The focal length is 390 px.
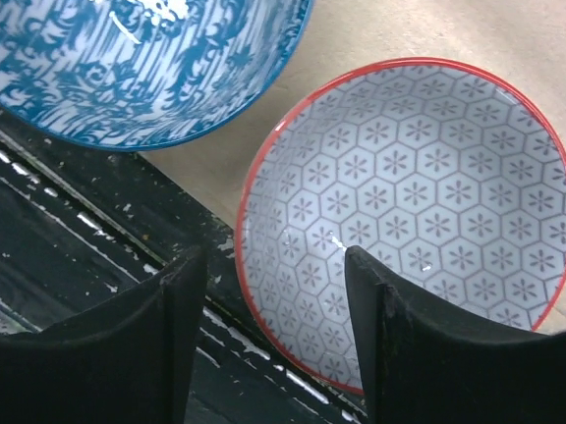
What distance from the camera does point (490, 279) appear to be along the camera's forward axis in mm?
152

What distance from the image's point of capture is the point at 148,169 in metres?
0.191

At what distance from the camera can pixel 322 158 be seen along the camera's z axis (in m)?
0.166

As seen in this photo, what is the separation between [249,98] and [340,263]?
9.1 centimetres

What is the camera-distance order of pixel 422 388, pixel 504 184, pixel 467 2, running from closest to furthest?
pixel 422 388 < pixel 504 184 < pixel 467 2

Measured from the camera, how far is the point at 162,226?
193 mm

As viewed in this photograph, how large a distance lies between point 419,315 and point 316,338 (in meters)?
0.076

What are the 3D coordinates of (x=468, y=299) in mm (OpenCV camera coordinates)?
(76, 36, 157)

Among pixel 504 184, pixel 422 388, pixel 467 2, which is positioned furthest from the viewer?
pixel 467 2

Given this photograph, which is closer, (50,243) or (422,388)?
(422,388)

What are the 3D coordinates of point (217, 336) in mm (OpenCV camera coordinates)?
(-33, 63, 193)

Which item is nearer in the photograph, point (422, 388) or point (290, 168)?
point (422, 388)

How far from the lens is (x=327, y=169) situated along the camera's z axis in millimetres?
169

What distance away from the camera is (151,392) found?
8.3 cm

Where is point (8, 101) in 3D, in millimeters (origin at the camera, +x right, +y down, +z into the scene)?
(-84, -34, 116)

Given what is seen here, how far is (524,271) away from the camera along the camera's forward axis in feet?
0.472

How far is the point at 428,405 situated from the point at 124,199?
0.166 metres

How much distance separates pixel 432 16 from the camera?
0.172 m

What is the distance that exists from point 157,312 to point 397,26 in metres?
0.158

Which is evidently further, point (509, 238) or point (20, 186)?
point (20, 186)

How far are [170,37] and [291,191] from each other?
0.081 meters

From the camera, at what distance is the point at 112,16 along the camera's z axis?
15.5 cm

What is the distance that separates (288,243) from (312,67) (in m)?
0.080
